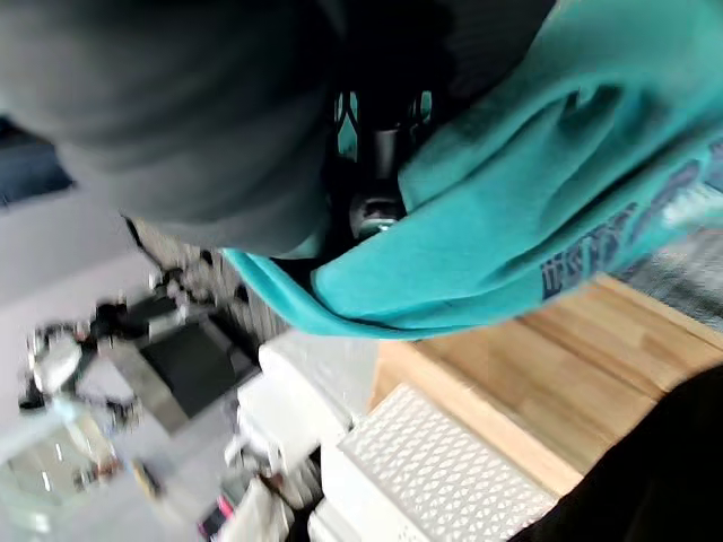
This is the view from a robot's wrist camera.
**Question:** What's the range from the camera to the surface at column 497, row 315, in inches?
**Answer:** Approximately 4.6 inches

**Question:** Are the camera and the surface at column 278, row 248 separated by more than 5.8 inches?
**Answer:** No

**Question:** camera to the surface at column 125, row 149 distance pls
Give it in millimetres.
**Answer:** Approximately 71 millimetres

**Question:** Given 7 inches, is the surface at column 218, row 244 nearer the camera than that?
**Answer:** Yes

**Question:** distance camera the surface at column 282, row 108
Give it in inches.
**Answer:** Approximately 3.1 inches

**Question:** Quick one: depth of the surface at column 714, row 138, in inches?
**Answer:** Approximately 4.2 inches

